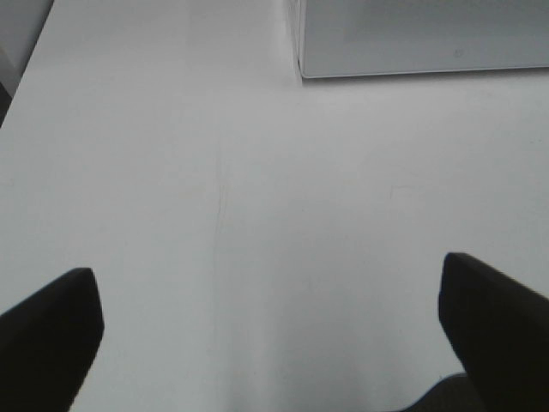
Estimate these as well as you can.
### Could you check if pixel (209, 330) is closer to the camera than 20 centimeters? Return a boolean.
False

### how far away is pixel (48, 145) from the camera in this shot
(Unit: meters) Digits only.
0.458

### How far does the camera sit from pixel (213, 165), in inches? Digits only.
17.1

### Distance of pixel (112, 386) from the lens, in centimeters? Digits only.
32.0

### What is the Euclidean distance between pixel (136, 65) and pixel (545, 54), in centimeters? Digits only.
46.8

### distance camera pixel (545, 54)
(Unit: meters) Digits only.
0.465

